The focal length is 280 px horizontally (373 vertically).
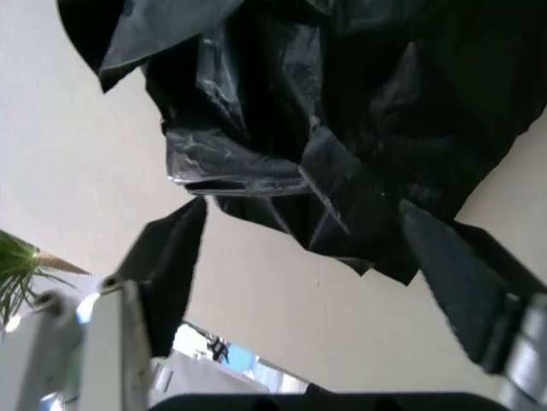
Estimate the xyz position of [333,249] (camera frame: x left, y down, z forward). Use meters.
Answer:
(-0.075, 0.037, 0.328)

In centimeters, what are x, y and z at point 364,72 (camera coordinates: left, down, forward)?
(-7.7, -8.3, 22.5)

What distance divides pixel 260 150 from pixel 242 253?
277 mm

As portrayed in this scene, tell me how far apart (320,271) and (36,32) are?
1.452 feet

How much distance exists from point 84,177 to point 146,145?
6.35 inches

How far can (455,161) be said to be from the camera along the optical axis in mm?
252

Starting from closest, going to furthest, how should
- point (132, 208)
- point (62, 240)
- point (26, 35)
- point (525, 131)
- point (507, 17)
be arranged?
point (507, 17)
point (525, 131)
point (26, 35)
point (132, 208)
point (62, 240)

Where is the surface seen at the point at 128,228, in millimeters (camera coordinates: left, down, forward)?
(260, 28, 506)

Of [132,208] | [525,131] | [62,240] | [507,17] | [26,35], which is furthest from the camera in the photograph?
[62,240]

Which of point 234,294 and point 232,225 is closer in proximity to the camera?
point 232,225

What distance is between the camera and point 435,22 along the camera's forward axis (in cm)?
19.6

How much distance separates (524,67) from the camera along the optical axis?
20.2 cm

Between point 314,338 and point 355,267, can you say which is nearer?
point 355,267

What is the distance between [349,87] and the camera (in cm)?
23.4

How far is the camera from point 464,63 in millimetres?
207

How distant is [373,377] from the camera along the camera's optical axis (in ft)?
1.80

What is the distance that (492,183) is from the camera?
28.2 centimetres

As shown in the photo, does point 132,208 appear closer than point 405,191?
No

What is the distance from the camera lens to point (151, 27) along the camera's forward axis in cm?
15.6

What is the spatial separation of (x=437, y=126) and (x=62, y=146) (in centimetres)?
51.4

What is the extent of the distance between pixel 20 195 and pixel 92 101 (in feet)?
1.06

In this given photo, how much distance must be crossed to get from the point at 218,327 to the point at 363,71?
0.52 metres

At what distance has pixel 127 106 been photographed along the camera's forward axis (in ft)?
1.18
